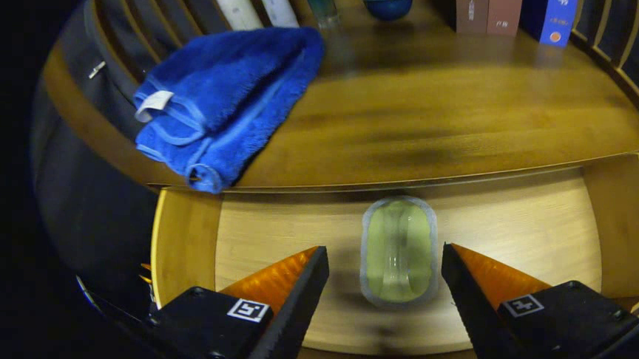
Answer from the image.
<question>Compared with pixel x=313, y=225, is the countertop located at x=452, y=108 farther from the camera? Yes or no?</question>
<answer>no</answer>
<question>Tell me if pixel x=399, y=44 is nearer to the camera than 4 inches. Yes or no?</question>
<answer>no</answer>
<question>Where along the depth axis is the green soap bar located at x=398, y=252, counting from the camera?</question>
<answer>8.5 inches</answer>
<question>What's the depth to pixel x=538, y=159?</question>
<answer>4.0 inches</answer>
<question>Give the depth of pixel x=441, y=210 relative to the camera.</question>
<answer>8.6 inches</answer>
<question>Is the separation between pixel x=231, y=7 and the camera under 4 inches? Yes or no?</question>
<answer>no</answer>
